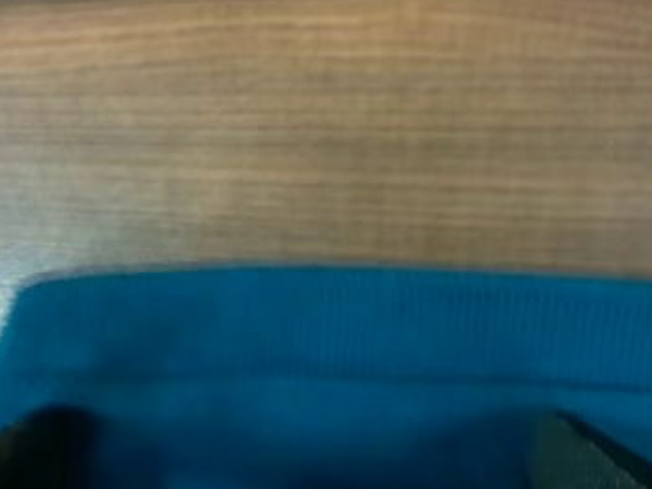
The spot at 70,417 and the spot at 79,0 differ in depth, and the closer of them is the spot at 70,417.
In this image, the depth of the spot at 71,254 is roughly 0.124 meters.
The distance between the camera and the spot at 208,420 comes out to 0.110 meters.
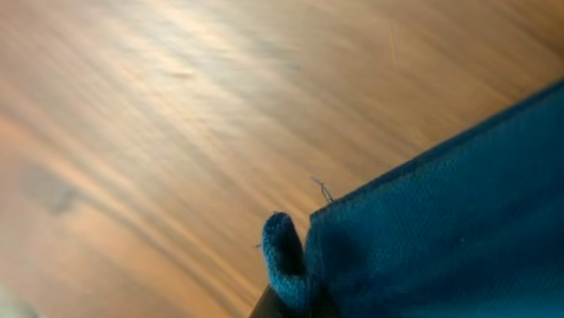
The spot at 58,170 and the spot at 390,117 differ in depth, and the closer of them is the spot at 390,117.
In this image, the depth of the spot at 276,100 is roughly 0.200 meters.
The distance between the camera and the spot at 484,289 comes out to 0.163 meters.
